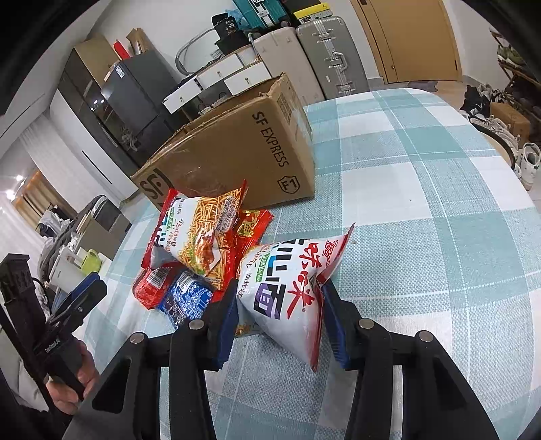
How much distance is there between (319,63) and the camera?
123.3 centimetres

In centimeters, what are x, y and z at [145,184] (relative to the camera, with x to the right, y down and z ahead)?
(-18.7, -6.9, 23.9)

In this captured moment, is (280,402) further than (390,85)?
No

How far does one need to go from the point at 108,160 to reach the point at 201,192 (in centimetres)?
378.6

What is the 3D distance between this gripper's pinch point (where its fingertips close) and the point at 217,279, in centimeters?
6.7

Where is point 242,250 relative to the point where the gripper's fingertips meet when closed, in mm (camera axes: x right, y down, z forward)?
(-35, -22, 59)

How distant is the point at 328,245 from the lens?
0.13 meters

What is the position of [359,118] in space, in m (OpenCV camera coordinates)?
(0.137, -0.197, 0.295)

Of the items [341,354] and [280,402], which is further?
[280,402]

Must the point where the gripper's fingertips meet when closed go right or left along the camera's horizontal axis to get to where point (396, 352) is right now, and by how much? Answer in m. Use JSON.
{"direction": "right", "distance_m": 0.045}

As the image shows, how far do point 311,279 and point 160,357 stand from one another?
0.281ft

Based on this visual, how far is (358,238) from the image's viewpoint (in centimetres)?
17.1

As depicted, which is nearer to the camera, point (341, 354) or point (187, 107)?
point (341, 354)

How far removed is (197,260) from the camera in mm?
166

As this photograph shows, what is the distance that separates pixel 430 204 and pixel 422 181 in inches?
1.32

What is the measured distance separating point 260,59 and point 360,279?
1.96 metres

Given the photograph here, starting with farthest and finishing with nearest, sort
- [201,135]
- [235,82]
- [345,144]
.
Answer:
1. [235,82]
2. [345,144]
3. [201,135]

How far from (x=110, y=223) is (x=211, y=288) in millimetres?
2225

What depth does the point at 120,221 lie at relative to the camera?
1.76m

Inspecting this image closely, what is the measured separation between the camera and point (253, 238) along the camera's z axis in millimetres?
206

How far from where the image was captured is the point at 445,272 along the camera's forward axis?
0.384ft

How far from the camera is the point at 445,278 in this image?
11.5 cm

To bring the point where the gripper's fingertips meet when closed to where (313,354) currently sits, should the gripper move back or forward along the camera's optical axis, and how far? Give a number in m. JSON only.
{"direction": "back", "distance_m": 0.032}

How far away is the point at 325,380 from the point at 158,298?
21.4 cm

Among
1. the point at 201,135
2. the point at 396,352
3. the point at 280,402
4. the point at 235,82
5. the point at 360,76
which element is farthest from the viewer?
the point at 235,82

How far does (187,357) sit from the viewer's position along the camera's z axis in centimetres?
5.7

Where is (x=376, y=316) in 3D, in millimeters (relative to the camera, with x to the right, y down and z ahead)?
(68, 58, 127)
